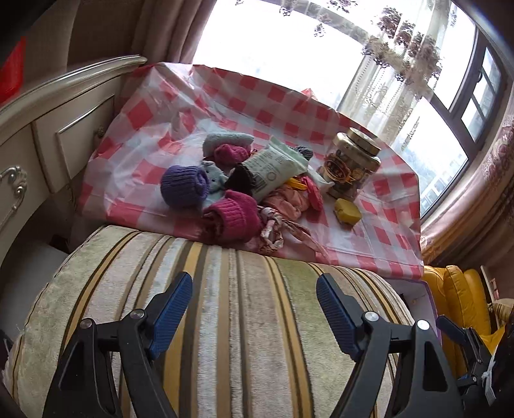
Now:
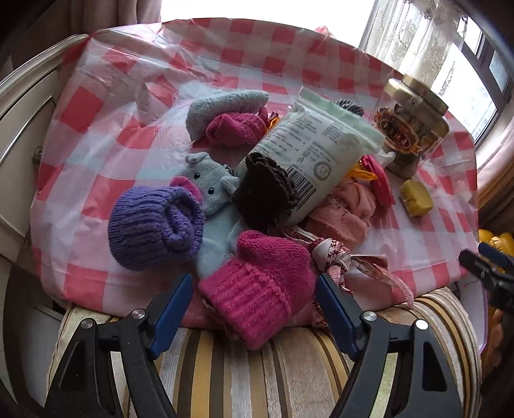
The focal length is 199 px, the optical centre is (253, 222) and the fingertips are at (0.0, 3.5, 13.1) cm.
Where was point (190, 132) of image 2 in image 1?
[204, 151]
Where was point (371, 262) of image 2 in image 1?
[296, 226]
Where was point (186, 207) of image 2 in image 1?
[203, 178]
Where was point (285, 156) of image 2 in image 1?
[254, 168]
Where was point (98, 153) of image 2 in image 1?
[146, 146]
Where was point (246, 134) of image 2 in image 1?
[236, 157]
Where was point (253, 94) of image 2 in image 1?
[245, 136]
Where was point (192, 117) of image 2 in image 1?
[207, 142]
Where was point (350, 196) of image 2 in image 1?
[287, 193]
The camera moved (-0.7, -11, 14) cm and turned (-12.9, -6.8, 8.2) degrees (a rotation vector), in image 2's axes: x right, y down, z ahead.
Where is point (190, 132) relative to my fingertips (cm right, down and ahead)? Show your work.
Same point in image 1: (204, 151)
Lens distortion: too large to triangulate
Depth by eye ~ 22.7 cm
Right of the camera ~ -8.0 cm
Down from the camera ~ -11.4 cm
Offset = (right, down, depth) - fingertips = (-8.0, -11.4, 22.7) - (0.0, 3.5, 13.1) = (-8.0, -14.9, 9.6) cm
Between the fingers? no
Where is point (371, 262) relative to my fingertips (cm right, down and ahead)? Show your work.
Same point in image 1: (296, 226)
Lens distortion: too large to triangulate
Depth by eye ~ 15.5 cm
Right of the camera ~ 10.8 cm
Down from the camera ~ 3.7 cm
Offset = (right, down, depth) - fingertips = (10.8, 3.7, 15.5) - (0.0, 3.5, 13.1) = (10.8, 0.2, 2.4) cm
Between the fingers? no
